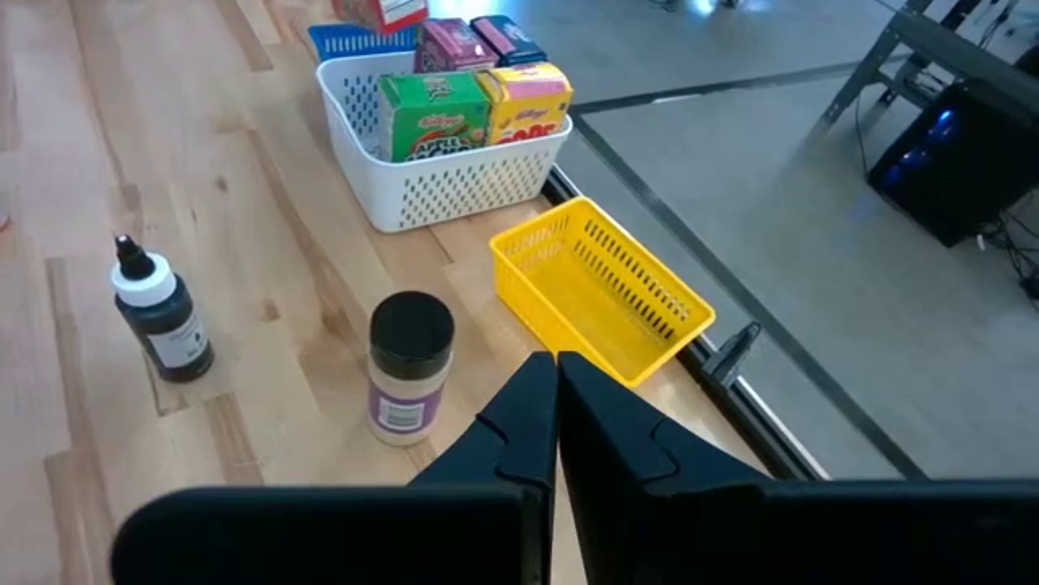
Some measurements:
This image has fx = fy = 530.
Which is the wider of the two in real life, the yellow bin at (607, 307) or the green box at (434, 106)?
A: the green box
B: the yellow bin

B

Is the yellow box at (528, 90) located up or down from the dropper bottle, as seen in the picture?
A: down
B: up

B

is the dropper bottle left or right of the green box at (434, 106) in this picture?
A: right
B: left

B

